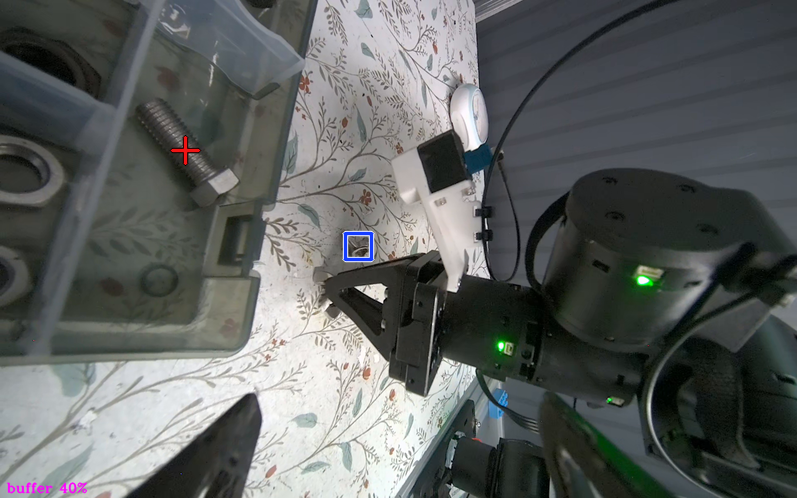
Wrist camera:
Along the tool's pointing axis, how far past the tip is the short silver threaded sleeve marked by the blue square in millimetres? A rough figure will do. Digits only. 180
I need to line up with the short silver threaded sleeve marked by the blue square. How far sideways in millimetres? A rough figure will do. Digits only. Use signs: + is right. -35
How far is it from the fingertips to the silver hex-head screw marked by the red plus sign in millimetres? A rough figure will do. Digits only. 154
